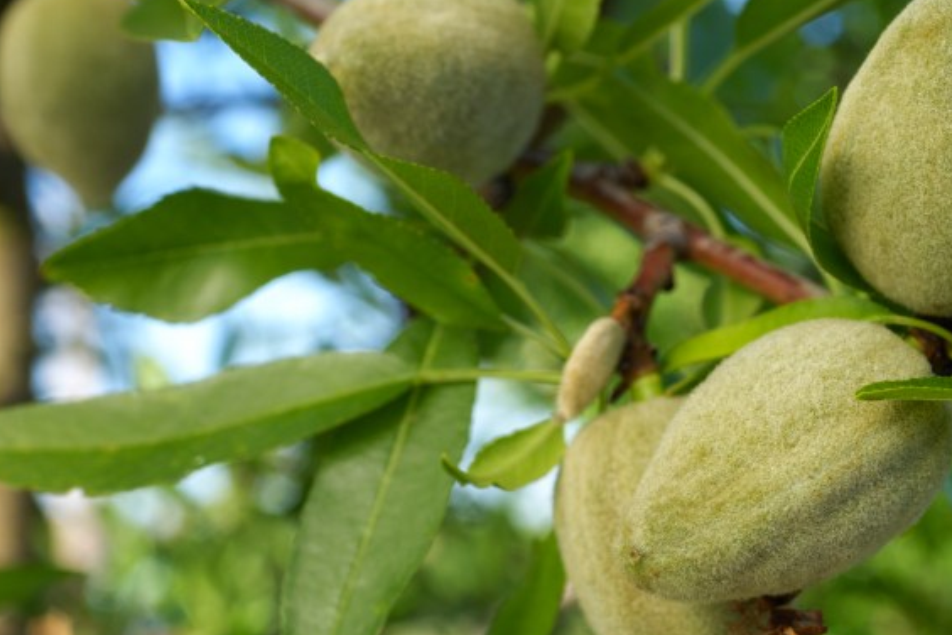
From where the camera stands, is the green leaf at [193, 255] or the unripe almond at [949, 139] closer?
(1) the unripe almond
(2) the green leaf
(1) the unripe almond

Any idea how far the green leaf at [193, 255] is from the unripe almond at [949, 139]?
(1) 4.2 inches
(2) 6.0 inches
(1) 4.2 inches

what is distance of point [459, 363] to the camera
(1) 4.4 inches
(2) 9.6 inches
(2) 9.6 inches

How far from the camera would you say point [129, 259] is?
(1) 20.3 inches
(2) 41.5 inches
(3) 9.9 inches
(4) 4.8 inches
(3) 9.9 inches

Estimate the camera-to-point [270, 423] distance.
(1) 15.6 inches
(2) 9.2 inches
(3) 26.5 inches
(2) 9.2 inches

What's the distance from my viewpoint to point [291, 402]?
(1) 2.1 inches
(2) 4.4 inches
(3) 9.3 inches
(3) 9.3 inches

